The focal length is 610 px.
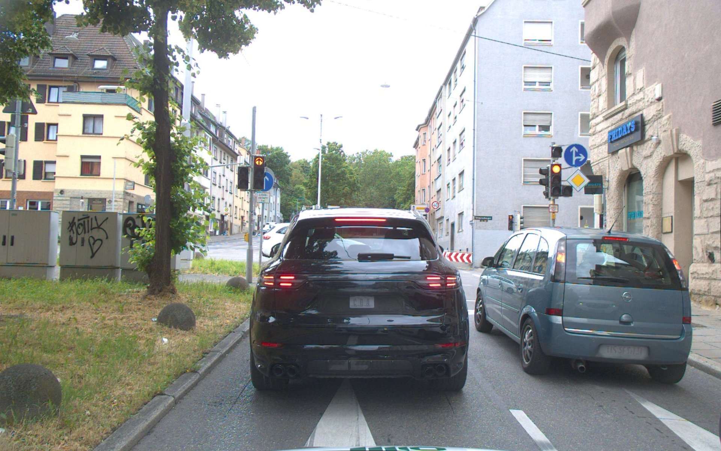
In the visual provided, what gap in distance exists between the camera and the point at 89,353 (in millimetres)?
5884

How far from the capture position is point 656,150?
14242 millimetres

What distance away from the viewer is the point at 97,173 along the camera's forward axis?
4685 centimetres

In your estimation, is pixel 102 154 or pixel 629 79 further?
pixel 102 154

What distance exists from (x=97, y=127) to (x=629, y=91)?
41.7m

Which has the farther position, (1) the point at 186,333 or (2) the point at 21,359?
(1) the point at 186,333

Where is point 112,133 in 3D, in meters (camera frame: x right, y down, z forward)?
(-19.44, -6.40, 46.38)

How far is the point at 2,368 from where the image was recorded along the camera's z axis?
203 inches

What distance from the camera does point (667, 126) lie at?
1365 cm

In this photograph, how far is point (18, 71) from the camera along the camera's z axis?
969cm

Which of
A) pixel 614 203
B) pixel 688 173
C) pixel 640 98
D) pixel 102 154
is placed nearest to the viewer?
pixel 688 173

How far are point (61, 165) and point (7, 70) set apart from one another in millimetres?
40517

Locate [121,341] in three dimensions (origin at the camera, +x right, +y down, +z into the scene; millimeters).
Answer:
(-2775, 1289, 6881)

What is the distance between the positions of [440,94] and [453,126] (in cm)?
743

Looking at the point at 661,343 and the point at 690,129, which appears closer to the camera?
the point at 661,343

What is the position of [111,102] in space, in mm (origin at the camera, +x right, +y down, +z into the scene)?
(-19542, -8768, 46532)

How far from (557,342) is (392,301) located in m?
2.27

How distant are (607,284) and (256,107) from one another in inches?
456

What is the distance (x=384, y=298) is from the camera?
4.90 m

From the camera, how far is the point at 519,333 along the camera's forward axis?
732 cm

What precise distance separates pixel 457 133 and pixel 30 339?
4009cm

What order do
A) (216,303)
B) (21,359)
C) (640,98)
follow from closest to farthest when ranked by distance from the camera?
(21,359), (216,303), (640,98)

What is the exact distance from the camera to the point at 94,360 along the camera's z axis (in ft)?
19.3
